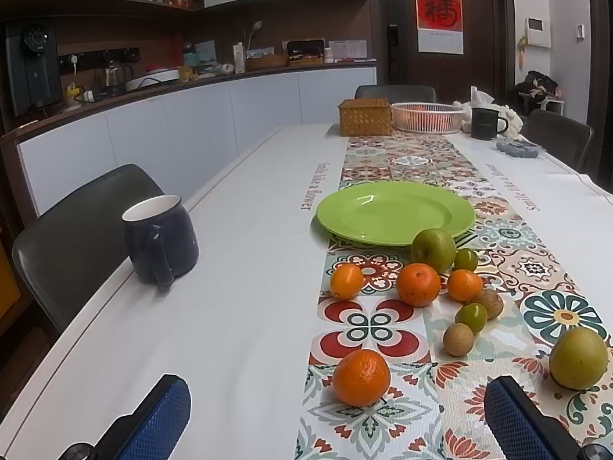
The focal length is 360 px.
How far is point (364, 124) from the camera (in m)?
1.01
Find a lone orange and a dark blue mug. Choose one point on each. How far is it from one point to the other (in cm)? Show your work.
Lone orange: at (360, 377), depth ≈ 22.7 cm
Dark blue mug: at (160, 246), depth ≈ 35.0 cm
Gap across the image ≈ 22.8 cm
Depth gap = 35.0 - 22.7 = 12.3 cm
Total distance = √(gap across the image² + depth gap²) = √(22.8² + 12.3²) = 25.9 cm
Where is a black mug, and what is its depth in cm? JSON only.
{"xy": [487, 122], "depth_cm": 93.9}
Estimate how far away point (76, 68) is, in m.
1.07
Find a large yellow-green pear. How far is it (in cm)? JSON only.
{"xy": [578, 359], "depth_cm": 21.0}
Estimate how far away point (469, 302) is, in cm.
32.1
